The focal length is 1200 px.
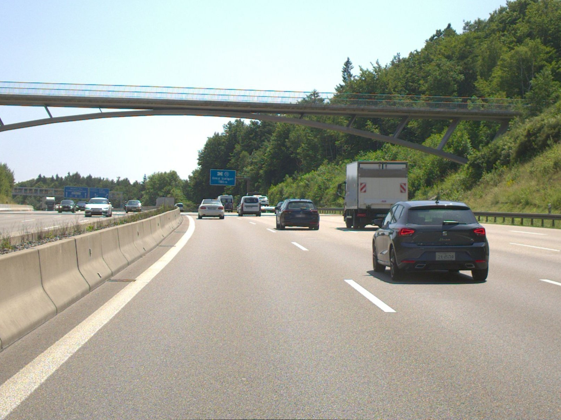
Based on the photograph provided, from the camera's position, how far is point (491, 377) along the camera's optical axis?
10110 millimetres

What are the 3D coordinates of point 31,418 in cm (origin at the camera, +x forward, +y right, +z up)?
(804, -167, -139)

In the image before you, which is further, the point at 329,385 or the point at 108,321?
the point at 108,321

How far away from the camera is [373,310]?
1589 centimetres

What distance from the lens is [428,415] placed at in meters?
8.26

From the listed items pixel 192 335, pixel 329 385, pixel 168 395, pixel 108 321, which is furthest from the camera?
pixel 108 321

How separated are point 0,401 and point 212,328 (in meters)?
5.04

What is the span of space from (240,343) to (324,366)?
187 centimetres

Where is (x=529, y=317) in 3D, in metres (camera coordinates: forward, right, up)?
(15.06, 3.11, -1.33)

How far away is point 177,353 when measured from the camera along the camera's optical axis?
1147cm

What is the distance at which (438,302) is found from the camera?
17211mm

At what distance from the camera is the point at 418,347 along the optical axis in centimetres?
1203

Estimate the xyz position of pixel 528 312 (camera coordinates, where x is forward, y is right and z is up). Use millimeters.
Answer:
(15781, 3246, -1330)

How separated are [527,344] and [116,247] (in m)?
11.9

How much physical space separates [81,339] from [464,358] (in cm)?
396

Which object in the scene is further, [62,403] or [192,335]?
[192,335]

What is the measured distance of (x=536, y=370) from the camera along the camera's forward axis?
10.5 metres

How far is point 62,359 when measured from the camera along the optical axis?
11.0 m

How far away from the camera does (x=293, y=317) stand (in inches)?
585

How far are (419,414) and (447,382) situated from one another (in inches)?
61.5

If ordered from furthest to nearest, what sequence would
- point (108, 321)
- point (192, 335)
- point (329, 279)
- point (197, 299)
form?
point (329, 279) > point (197, 299) > point (108, 321) > point (192, 335)

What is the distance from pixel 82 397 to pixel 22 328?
134 inches
